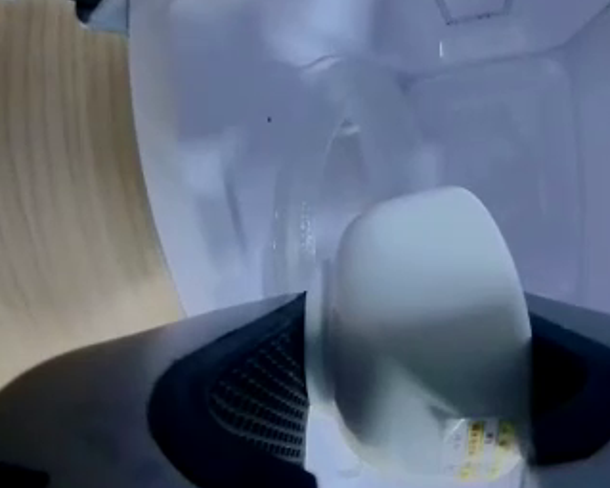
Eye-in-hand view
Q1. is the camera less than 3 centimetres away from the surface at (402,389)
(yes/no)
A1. no

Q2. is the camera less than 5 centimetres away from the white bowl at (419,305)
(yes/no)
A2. no

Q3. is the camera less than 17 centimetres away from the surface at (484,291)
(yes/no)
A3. yes

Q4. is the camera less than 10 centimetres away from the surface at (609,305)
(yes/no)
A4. no

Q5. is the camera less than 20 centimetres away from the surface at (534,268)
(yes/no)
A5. no

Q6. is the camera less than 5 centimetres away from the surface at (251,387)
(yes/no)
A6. no

